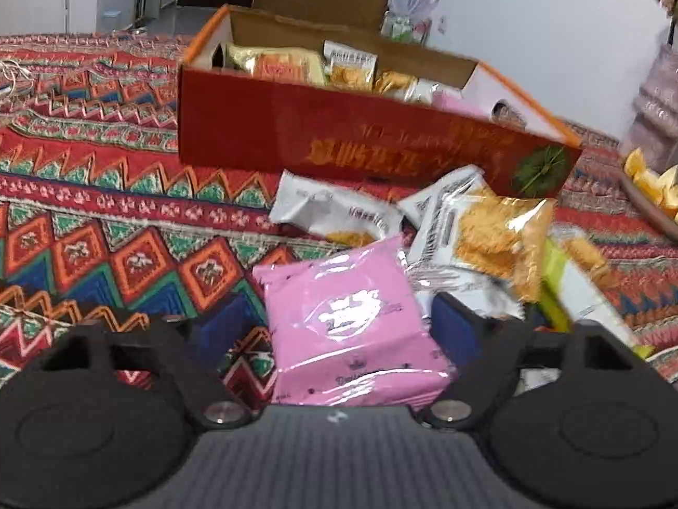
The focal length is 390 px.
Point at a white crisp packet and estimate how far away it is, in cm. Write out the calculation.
Position in the image: (331, 212)
Opposite edges: (276, 195), (399, 233)
Size in pixels = √((399 − 276)² + (233 − 195)²) = 129 px
Actual size ≈ 7.6 cm
Depth = focal length × actual size / size in pixels = 390 × 7.6 / 129 = 23.0 cm
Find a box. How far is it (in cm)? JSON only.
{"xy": [239, 120], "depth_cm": 23.5}
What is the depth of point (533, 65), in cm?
108.7
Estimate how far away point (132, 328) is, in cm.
14.6
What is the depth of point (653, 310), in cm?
24.0
